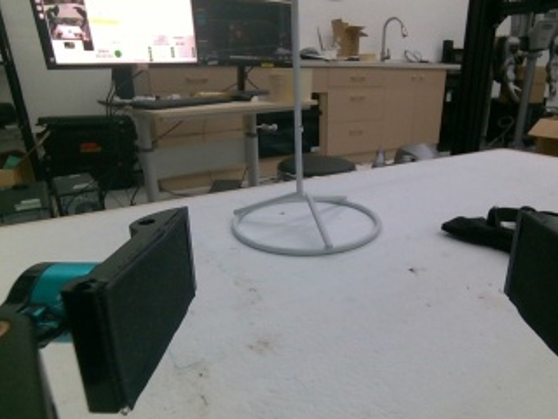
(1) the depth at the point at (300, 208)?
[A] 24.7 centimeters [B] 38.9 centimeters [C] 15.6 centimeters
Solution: [B]
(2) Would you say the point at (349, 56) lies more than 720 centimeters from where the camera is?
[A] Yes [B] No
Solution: [B]
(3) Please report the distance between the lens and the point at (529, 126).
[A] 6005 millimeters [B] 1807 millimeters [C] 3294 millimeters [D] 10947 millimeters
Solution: [C]
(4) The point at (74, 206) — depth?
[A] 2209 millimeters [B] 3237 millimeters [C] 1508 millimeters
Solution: [C]
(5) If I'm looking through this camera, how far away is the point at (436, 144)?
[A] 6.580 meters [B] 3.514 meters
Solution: [B]
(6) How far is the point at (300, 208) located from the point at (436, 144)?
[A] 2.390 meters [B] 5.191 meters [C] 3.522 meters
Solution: [C]
